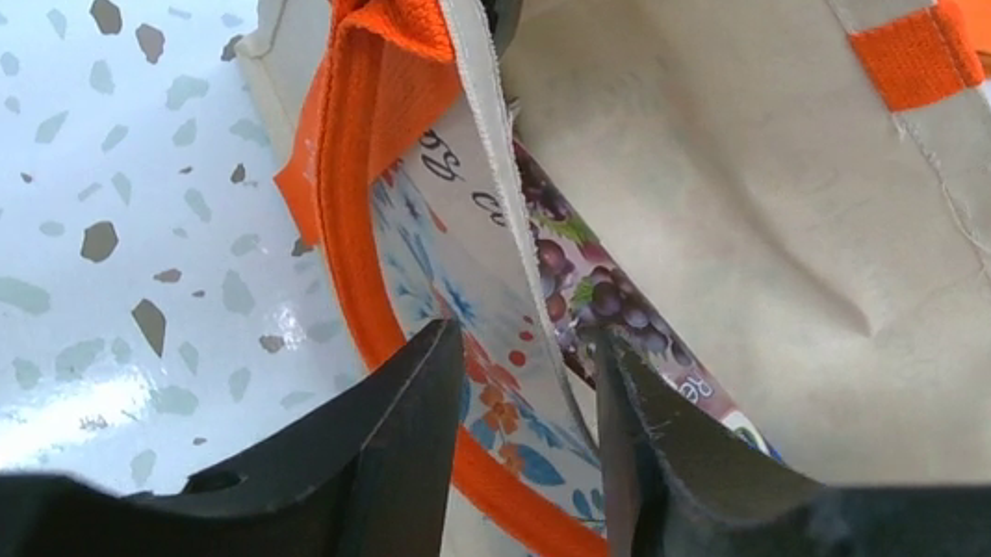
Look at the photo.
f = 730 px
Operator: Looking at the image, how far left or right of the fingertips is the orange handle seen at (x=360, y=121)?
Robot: Best guess: 3.7 centimeters to the left.
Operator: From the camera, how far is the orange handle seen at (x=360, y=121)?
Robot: I'd estimate 16.1 centimeters.
